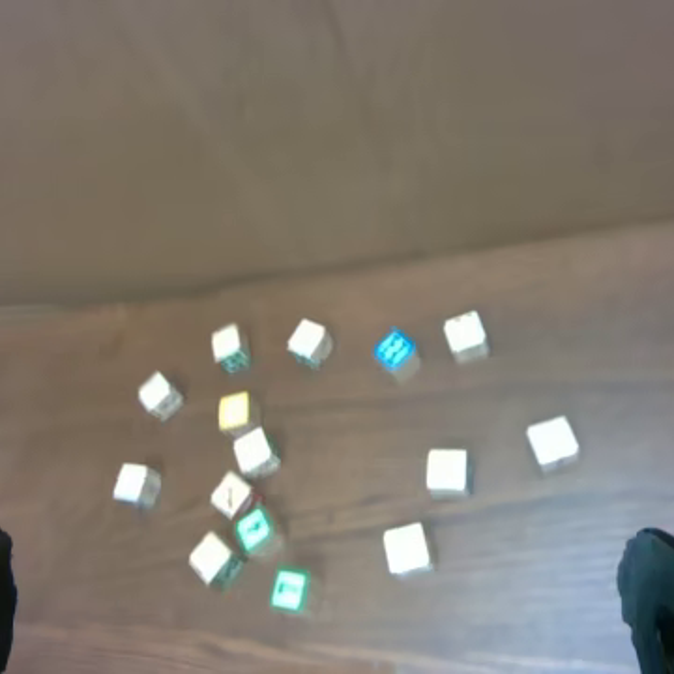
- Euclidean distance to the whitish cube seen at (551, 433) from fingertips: 410 mm
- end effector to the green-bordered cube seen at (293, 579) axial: 285 mm
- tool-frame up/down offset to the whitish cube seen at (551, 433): 191 mm down
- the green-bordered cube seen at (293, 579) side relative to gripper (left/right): left
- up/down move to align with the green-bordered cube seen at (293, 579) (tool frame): 306 mm down
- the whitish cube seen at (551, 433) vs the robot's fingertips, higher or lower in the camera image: higher
